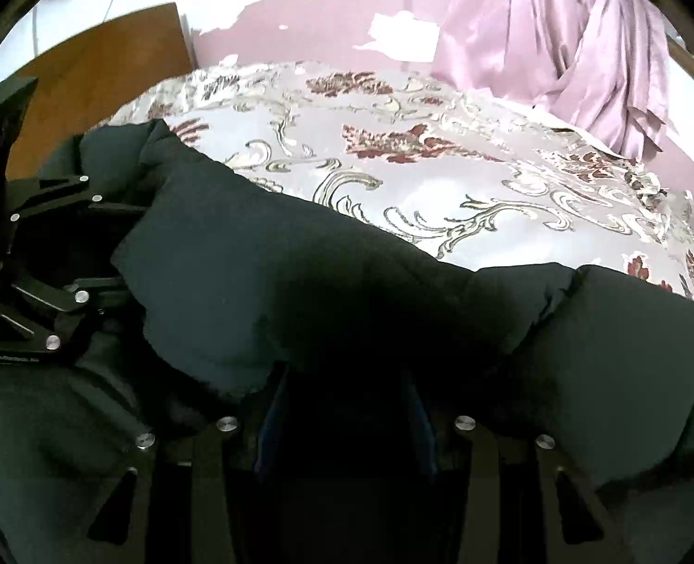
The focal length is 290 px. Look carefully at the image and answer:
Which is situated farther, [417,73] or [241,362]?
[417,73]

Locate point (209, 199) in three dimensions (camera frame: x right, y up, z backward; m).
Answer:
(-0.056, 0.035, -0.105)

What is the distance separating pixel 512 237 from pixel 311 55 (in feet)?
3.255

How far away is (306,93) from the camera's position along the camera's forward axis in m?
0.417

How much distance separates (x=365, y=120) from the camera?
343mm

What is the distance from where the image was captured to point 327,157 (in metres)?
0.256

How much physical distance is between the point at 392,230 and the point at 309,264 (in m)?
0.080

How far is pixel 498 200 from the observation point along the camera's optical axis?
0.541 feet

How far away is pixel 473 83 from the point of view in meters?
0.579

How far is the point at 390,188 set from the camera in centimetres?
18.4

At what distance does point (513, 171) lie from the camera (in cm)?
20.2

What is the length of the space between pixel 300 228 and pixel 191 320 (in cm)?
5.1

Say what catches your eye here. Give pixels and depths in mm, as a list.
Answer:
- flowery bed cover [434, 169]: 200 mm

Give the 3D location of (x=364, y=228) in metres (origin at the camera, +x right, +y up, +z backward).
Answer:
(0.006, 0.019, -0.100)

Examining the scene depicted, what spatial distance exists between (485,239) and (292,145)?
20.5cm

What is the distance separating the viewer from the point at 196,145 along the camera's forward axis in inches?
9.74

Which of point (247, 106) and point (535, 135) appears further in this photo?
point (535, 135)
